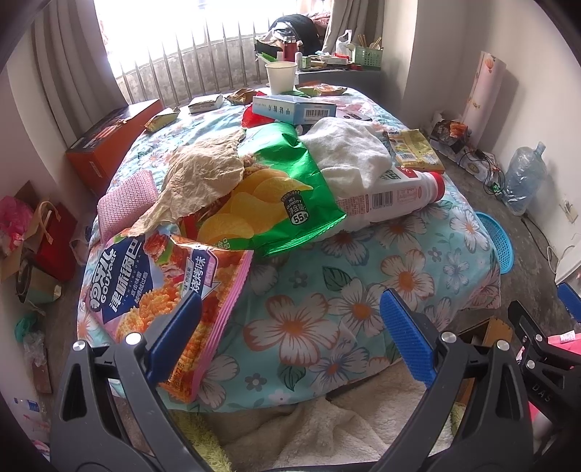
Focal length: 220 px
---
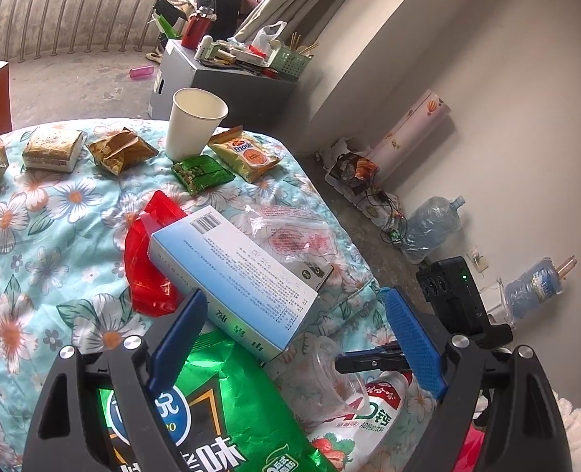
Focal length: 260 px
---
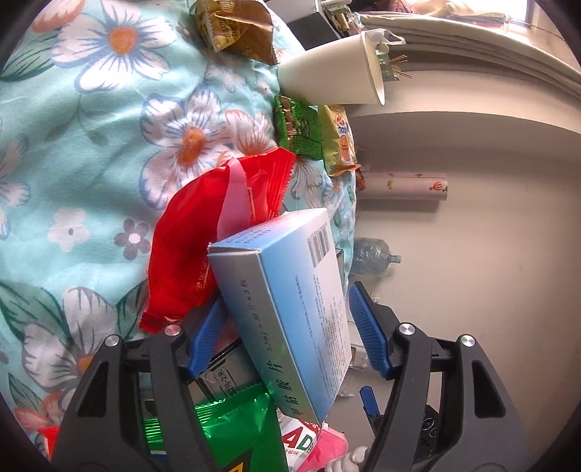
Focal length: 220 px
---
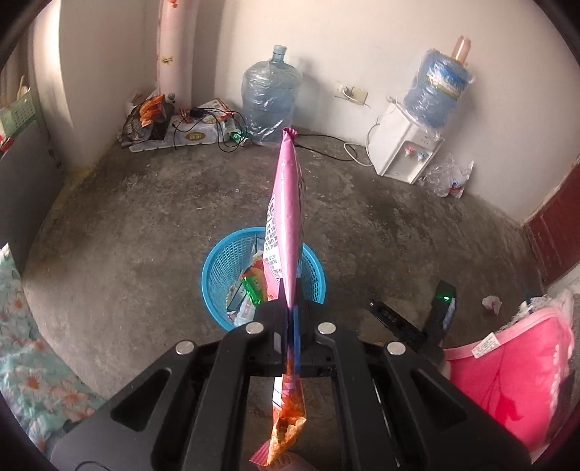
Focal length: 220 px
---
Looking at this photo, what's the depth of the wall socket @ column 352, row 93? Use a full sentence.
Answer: Measured from the camera, the wall socket @ column 352, row 93 is 99.3 cm away.
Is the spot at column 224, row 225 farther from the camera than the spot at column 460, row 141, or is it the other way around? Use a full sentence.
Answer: In this photo, of the spot at column 224, row 225 and the spot at column 460, row 141, the more distant one is the spot at column 460, row 141.
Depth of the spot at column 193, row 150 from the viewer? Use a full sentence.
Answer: From where the picture was taken, the spot at column 193, row 150 is about 91.6 cm away.
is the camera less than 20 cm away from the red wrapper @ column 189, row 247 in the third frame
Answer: yes
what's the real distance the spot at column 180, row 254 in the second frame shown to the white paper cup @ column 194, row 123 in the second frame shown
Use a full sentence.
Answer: A straight line from the spot at column 180, row 254 in the second frame shown to the white paper cup @ column 194, row 123 in the second frame shown would be 16.6 cm long.
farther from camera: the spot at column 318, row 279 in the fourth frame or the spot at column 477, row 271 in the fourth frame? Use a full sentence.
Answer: Checking the spot at column 318, row 279 in the fourth frame against the spot at column 477, row 271 in the fourth frame, the farther from the camera turns out to be the spot at column 477, row 271 in the fourth frame.
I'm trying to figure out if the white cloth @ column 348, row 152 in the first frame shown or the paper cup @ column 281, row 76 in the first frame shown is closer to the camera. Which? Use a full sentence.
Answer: From the camera's viewpoint, the closer of the white cloth @ column 348, row 152 in the first frame shown and the paper cup @ column 281, row 76 in the first frame shown is the white cloth.
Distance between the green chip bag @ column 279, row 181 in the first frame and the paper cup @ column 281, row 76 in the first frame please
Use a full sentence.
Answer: Taking depth into account, the green chip bag @ column 279, row 181 in the first frame and the paper cup @ column 281, row 76 in the first frame are 38.7 cm apart.
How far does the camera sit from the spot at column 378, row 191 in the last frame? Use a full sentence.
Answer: The spot at column 378, row 191 in the last frame appears at a camera distance of 104.0 cm.
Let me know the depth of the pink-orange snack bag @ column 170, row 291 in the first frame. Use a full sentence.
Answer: The pink-orange snack bag @ column 170, row 291 in the first frame sits 16.0 cm from the camera.
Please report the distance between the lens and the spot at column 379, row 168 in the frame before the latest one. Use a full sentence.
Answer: Relative to the camera, the spot at column 379, row 168 in the frame before the latest one sits at a depth of 159.5 cm.
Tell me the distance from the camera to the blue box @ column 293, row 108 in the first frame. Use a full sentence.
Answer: Looking through the camera, the blue box @ column 293, row 108 in the first frame is about 25.1 cm away.
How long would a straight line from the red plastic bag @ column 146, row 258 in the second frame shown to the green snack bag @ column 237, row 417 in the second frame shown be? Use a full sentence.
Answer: Taking depth into account, the red plastic bag @ column 146, row 258 in the second frame shown and the green snack bag @ column 237, row 417 in the second frame shown are 14.6 cm apart.
